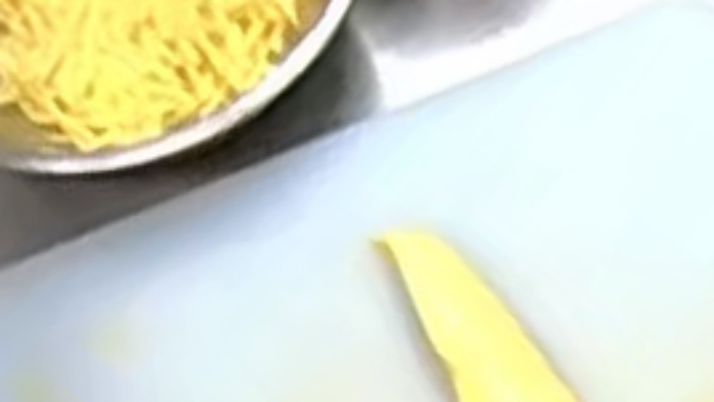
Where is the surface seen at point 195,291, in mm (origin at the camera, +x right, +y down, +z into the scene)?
(-64, 36, 678)

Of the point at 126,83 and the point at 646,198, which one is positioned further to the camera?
the point at 126,83

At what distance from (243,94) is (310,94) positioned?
0.031 metres

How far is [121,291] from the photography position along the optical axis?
0.684 metres

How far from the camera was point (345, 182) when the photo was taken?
684 mm

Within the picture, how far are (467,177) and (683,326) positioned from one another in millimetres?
104

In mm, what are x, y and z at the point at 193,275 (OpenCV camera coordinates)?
(-65, 30, 681)

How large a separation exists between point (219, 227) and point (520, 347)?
13.5 centimetres

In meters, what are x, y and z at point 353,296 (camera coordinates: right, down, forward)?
(-0.001, 0.037, 0.661)

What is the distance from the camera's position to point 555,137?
678 millimetres

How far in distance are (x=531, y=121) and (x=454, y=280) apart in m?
0.078

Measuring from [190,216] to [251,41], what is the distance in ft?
0.302

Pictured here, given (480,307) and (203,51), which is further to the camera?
(203,51)

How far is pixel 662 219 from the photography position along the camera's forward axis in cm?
65.8

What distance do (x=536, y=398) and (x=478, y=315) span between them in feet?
0.129

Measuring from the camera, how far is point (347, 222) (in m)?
0.674

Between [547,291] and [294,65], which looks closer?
[547,291]

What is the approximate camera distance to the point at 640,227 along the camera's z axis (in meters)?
0.658

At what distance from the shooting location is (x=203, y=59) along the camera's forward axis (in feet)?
2.421

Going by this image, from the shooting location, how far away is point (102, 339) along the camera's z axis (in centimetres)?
67.7

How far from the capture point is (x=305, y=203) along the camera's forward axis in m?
0.685
